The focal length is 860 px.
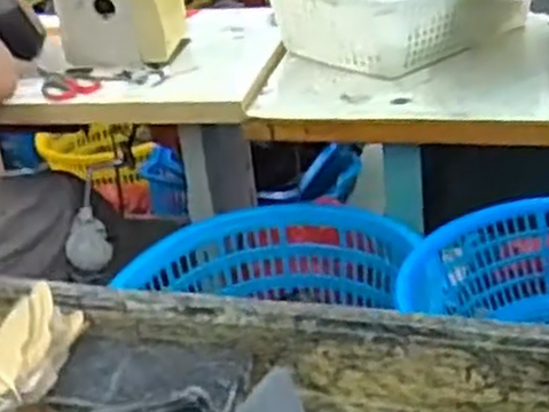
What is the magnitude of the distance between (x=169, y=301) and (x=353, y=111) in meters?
0.674

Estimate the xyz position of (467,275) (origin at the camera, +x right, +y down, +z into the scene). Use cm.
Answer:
(26.7, 9.6, 119.7)

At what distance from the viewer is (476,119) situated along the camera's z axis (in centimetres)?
128.6

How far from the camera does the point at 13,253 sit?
4.709 feet

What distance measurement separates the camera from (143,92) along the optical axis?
1.414 metres

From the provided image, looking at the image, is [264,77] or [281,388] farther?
[264,77]

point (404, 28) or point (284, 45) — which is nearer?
point (404, 28)

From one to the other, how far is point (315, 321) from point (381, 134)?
0.672m

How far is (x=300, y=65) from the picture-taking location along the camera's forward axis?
1.529 m

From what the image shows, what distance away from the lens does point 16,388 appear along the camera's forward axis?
0.686 metres

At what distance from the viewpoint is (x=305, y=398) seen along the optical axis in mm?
726

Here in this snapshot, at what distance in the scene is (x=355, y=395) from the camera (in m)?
0.715

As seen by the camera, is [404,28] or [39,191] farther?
[39,191]

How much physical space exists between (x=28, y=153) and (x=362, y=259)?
1479 mm

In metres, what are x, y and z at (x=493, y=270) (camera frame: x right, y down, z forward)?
(0.307, 0.090, 1.209)

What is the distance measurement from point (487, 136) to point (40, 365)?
0.820 metres

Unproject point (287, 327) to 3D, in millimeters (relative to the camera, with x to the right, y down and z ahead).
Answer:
(10, 99, 700)

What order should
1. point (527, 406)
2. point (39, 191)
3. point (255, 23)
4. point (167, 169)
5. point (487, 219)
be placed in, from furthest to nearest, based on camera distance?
point (167, 169), point (255, 23), point (39, 191), point (487, 219), point (527, 406)

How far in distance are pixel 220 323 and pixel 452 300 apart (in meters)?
0.543

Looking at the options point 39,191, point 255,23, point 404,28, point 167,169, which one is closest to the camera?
point 404,28

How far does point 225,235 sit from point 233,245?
0.094ft

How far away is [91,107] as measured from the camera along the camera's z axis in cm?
139.2

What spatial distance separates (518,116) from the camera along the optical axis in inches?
49.21
